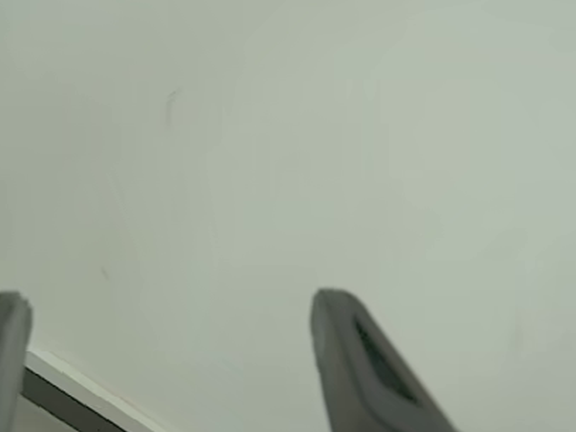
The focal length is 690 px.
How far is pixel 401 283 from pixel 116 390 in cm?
32.7

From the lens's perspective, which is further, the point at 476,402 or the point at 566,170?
the point at 476,402

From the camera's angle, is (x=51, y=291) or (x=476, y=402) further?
(x=476, y=402)

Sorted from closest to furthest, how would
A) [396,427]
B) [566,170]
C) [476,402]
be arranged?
1. [396,427]
2. [566,170]
3. [476,402]

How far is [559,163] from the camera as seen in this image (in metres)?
0.654

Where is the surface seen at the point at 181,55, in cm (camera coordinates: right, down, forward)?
(-8.6, -13.0, 56.3)

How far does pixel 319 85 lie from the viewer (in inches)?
23.24

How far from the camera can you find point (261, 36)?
563 mm

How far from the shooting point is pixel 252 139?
1.996 ft

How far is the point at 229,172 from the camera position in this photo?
2.040 feet

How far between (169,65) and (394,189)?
23.0cm

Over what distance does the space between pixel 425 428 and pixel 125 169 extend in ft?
1.819

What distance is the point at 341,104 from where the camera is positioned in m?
0.602

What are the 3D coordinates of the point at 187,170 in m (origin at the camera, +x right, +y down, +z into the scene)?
(-0.090, -0.041, 0.615)

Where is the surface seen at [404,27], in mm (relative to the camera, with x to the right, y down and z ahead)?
(88, -147, 575)

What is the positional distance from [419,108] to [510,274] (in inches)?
8.07

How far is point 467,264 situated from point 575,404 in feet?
0.801

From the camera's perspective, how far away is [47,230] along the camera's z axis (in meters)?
0.632

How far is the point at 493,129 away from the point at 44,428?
548 mm

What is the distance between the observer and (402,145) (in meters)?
0.628

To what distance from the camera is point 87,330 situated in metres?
0.699

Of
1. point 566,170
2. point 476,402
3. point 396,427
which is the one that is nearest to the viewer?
point 396,427
